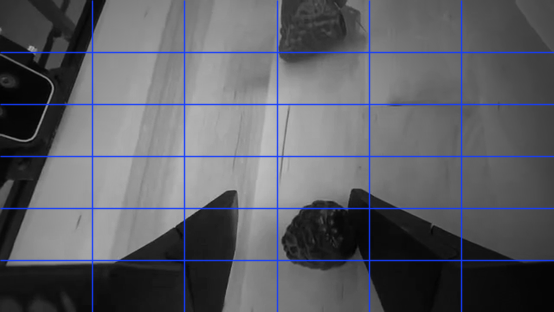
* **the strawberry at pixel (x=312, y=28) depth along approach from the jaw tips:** 0.039 meters
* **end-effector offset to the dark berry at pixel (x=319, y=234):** 0.004 meters right, 0.004 meters down, 0.014 meters back
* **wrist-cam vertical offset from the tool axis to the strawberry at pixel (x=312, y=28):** 0.064 meters up
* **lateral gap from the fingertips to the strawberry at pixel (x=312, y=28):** 0.005 meters right
